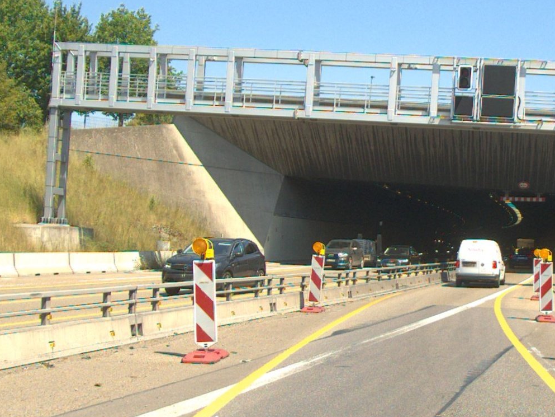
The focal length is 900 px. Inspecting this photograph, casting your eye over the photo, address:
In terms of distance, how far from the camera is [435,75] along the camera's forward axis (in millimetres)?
37824

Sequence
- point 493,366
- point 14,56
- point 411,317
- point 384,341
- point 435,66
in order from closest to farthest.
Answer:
1. point 493,366
2. point 384,341
3. point 411,317
4. point 435,66
5. point 14,56

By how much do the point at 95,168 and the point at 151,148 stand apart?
15.0ft

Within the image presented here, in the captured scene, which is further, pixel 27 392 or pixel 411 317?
pixel 411 317

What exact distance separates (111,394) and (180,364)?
2.29m

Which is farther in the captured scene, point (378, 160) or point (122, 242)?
point (378, 160)

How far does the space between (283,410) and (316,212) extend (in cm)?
6359

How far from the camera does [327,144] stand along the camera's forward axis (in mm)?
59921

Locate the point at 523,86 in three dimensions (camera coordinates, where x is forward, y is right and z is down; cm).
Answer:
(3696, 1021, -486)

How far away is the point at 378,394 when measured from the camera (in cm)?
927

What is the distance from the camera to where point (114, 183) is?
5441 cm

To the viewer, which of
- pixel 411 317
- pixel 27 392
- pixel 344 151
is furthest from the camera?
pixel 344 151

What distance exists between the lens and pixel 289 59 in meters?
40.8

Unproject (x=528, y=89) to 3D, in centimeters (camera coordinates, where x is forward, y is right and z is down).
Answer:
(3698, 1043, -474)

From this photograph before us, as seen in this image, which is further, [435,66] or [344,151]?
[344,151]

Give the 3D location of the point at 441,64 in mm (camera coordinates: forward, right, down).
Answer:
(37997, 6931, -5838)

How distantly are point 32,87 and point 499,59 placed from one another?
30.5 metres

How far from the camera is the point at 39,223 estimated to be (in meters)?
42.9

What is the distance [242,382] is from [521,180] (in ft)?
169

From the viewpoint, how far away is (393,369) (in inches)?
438

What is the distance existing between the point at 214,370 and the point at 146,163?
47.4 meters

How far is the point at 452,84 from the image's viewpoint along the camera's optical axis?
37.3 m

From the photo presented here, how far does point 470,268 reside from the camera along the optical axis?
34.5 meters
